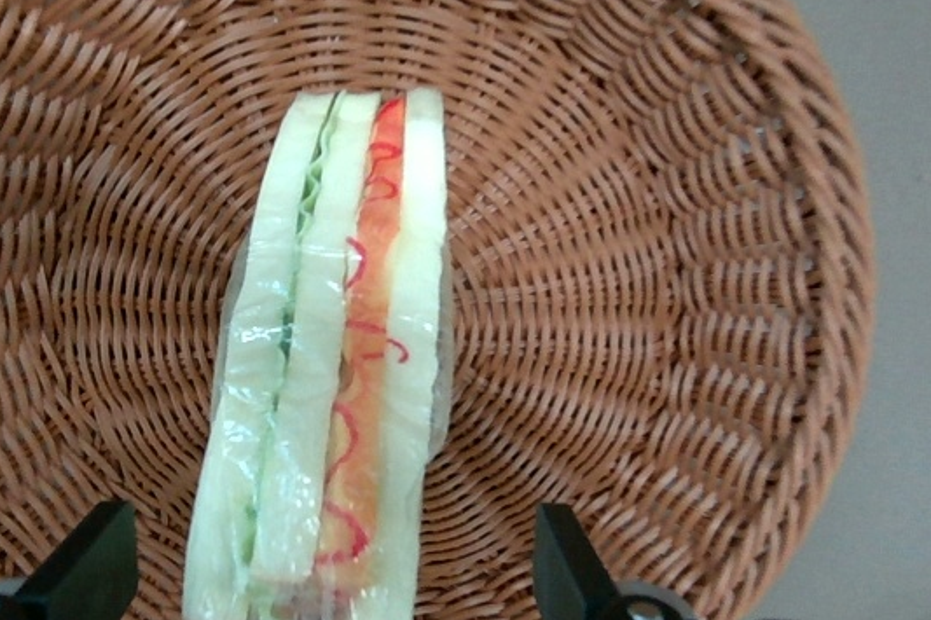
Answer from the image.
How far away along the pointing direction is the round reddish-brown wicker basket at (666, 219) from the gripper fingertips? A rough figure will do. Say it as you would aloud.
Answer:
Eighty millimetres
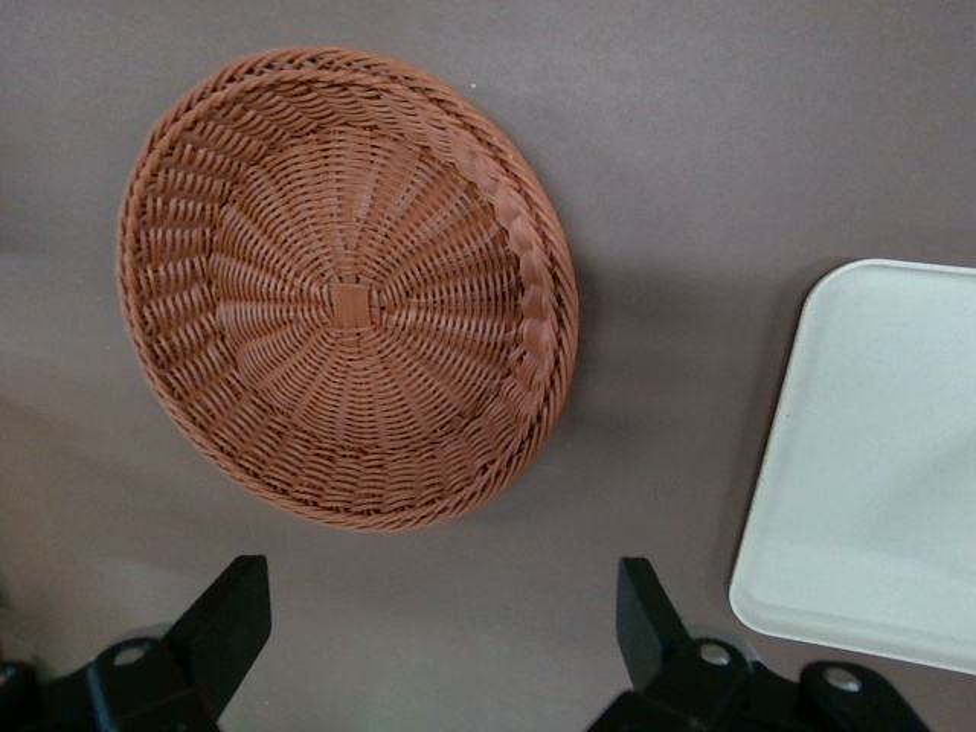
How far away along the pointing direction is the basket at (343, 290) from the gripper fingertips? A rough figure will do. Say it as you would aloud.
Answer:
Two hundred forty-two millimetres
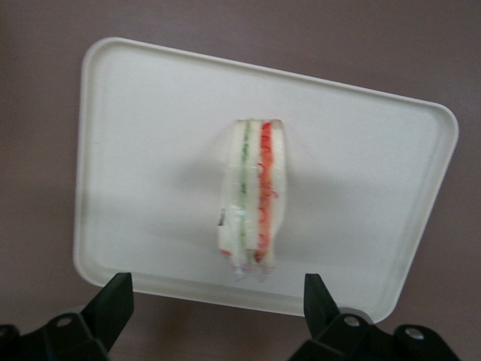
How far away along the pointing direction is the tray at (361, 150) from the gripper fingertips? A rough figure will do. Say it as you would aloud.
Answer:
One hundred fifty-eight millimetres
